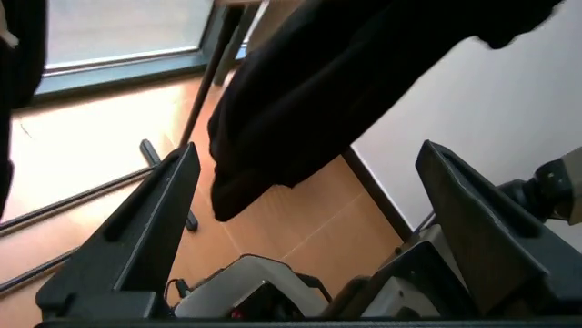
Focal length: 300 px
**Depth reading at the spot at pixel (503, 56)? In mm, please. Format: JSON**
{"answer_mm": 1011}

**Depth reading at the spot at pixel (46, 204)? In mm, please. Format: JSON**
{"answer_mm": 927}

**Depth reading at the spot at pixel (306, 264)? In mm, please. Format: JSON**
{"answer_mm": 1279}

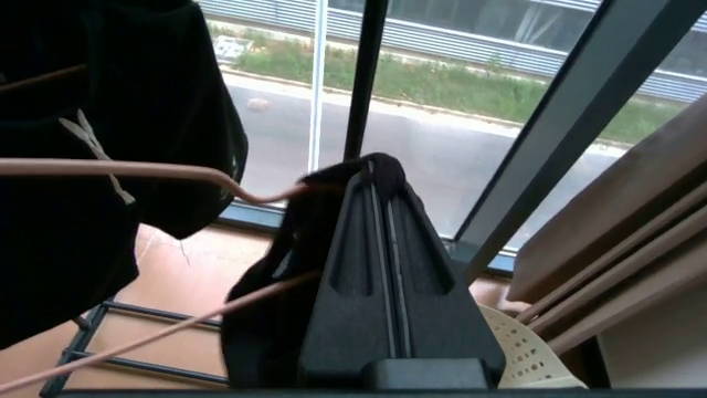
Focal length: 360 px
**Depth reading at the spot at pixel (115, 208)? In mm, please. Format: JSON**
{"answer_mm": 516}

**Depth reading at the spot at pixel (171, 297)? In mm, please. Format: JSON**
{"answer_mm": 1185}

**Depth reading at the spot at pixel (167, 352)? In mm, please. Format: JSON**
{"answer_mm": 1084}

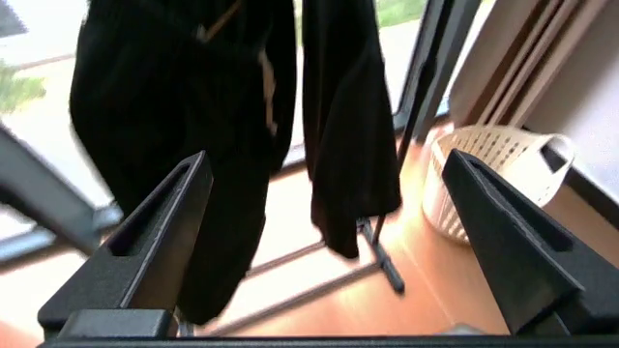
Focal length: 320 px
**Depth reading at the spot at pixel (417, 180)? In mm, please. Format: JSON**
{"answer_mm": 1445}

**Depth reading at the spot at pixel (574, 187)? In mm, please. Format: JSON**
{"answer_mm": 1324}

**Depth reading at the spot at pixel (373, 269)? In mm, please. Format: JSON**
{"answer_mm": 1201}

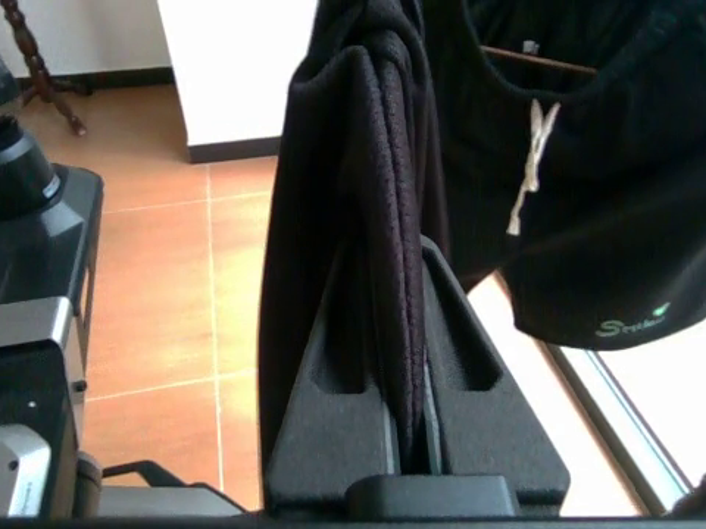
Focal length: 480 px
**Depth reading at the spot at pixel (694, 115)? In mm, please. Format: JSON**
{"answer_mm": 432}

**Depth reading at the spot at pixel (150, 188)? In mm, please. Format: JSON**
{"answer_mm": 1771}

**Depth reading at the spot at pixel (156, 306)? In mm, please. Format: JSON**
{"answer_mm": 1387}

